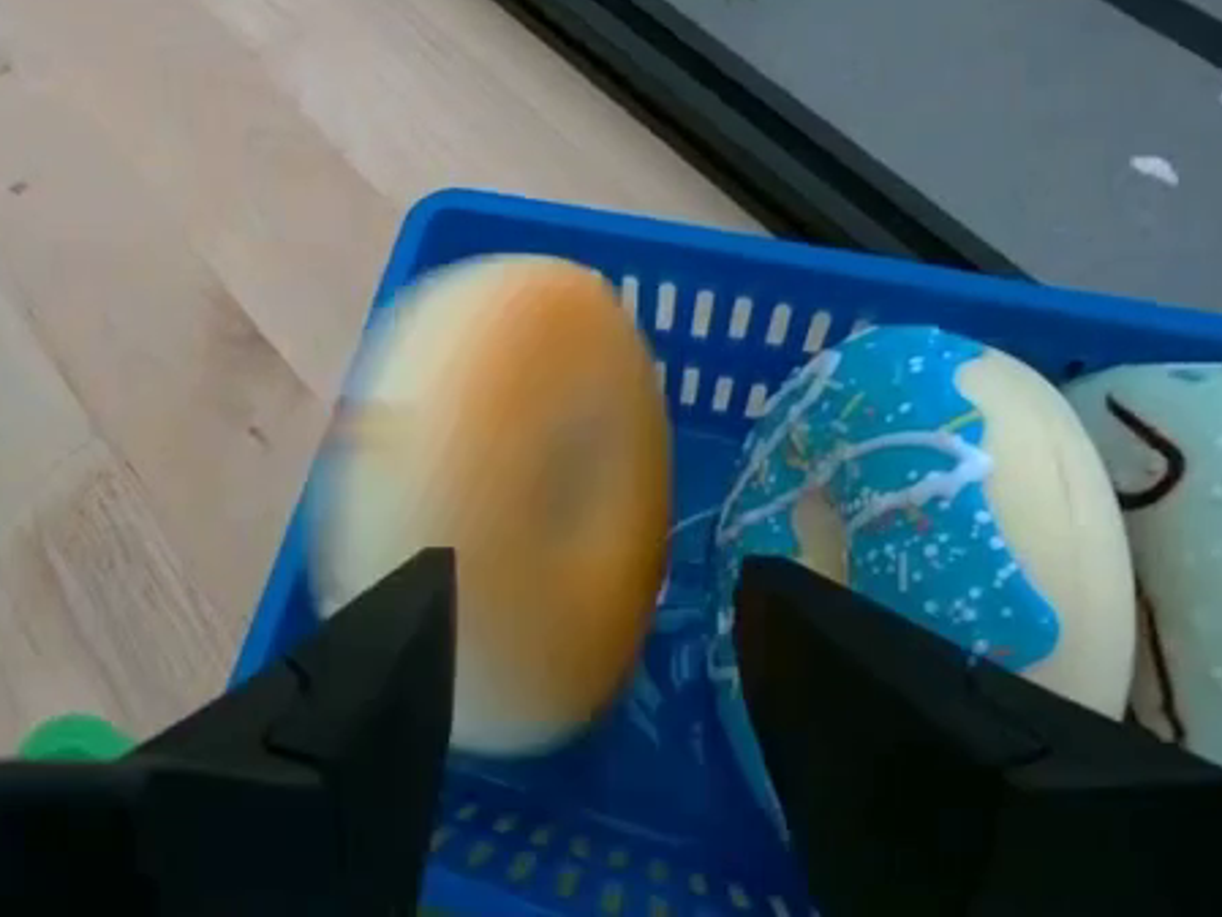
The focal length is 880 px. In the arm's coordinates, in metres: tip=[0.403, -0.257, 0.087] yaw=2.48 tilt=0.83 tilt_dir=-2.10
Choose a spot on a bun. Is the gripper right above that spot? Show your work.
Bun: at (499, 496)
Where the gripper would land: (605, 647)
Error right in the picture ≈ -0.013 m
Error up in the picture ≈ 0.015 m
Picture right, in the arm's axes = (cos(yaw), sin(yaw)) = (cos(2.48), sin(2.48)) = (-0.789, 0.614)
Picture up, in the arm's axes = (-sin(yaw), cos(yaw)) = (-0.614, -0.789)
Move = error right × picture right + error up × picture up = -0.013 × (-0.789, 0.614) + 0.015 × (-0.614, -0.789) = (0.001, -0.020) m
New position = tip + move = (0.403, -0.257) + (0.001, -0.020) = (0.404, -0.277) m
Length of the move = √(0.001² + (-0.020)²) = 0.02002 m
Lined up (within 0.02 m)? 0.02002 ≥ 0.02, so no
